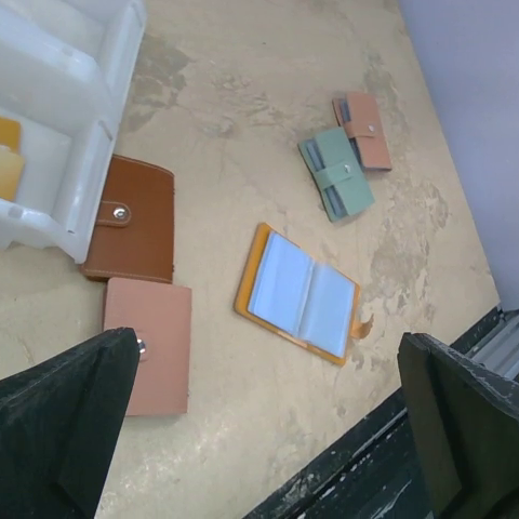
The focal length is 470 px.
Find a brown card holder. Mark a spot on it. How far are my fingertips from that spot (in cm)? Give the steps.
Where the fingertips would meet: pixel (267, 339), depth ≈ 14.8 cm
Brown card holder: pixel (130, 253), depth ≈ 38.0 cm
Forward = object depth - fingertip depth = 38.0 - 14.8 = 23.2 cm
Right of the fingertips ≈ -12.3 cm
Down from the fingertips ≈ -3.1 cm
Straight-line distance = sqrt(forward^2 + right^2 + down^2) = sqrt(23.2^2 + (-12.3)^2 + (-3.1)^2) = 26.4 cm
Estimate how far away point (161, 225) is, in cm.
40.6
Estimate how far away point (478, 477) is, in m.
0.088
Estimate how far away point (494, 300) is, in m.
0.812
